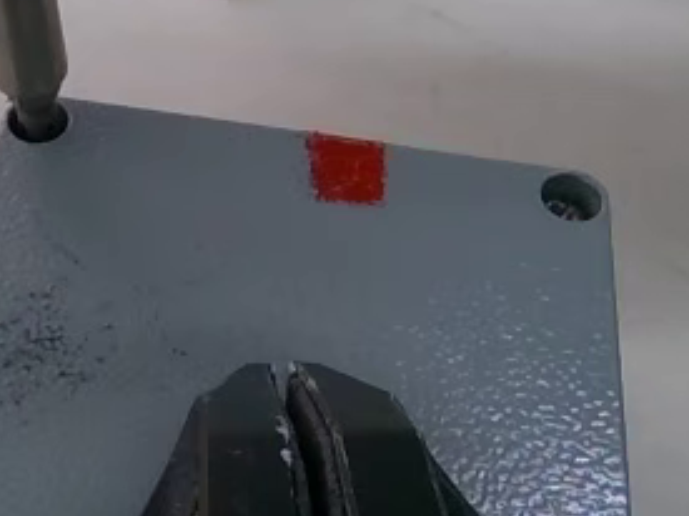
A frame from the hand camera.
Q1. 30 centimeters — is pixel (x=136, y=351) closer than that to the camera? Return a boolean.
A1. true

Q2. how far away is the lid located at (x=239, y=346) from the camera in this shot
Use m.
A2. Relative to the camera, the lid located at (x=239, y=346) sits at a depth of 0.110 meters.

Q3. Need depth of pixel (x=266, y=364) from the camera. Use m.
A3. Along the camera's viewing axis, pixel (x=266, y=364) is 0.099 meters out.

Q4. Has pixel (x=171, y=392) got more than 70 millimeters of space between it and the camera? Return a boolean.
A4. true

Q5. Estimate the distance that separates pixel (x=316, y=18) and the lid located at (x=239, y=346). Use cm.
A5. Pixel (x=316, y=18) and the lid located at (x=239, y=346) are 13.3 centimeters apart.

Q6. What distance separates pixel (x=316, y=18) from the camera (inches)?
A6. The estimated depth of pixel (x=316, y=18) from the camera is 8.9 inches.

